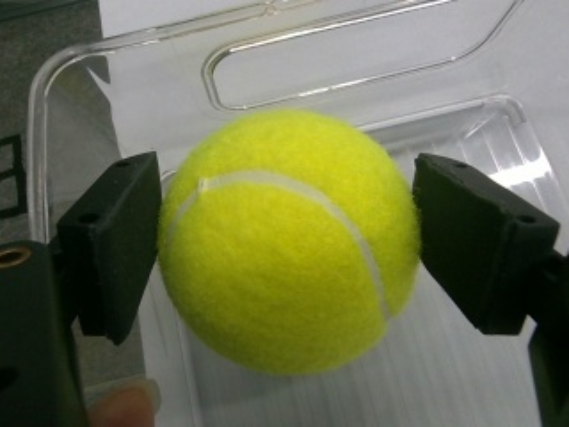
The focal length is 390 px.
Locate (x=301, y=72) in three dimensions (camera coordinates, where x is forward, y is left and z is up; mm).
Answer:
(168, -7, 61)

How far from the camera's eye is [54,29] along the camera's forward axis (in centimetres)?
100.0

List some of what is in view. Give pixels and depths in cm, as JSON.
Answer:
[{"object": "ball", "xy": [288, 241], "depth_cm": 7.4}]

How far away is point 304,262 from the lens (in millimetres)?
75

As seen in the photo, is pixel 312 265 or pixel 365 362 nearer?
pixel 312 265

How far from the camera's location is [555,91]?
0.541 feet

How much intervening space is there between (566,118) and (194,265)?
164mm

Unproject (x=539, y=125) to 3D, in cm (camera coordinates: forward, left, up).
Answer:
(16.0, -10.2, 3.5)

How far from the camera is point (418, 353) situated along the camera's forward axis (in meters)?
0.14

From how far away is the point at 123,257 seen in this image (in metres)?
0.08

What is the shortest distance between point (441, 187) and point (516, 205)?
1.8cm

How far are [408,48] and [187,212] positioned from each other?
0.452 feet

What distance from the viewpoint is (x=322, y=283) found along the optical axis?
0.250 feet

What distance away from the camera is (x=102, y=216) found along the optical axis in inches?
2.92

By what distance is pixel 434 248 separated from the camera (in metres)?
0.10

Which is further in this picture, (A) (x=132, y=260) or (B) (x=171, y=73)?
(B) (x=171, y=73)

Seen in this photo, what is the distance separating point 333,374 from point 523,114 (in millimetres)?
128
